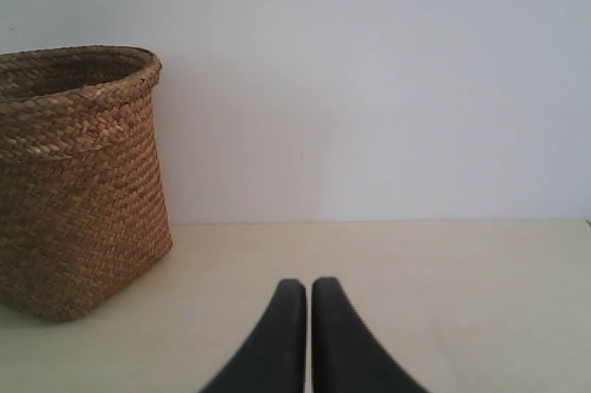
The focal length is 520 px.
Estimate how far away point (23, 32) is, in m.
0.606
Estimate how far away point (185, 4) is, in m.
0.590
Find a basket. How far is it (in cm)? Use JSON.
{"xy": [72, 212], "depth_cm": 47.5}
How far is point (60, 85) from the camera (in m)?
0.619
